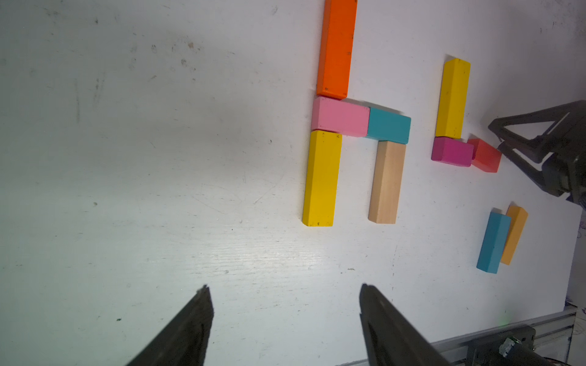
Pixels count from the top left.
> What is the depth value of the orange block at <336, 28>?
About 0.192 m from the camera.
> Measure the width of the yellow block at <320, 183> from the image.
My estimate is 0.031 m.
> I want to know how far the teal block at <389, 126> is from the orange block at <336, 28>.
Just about 0.106 m.
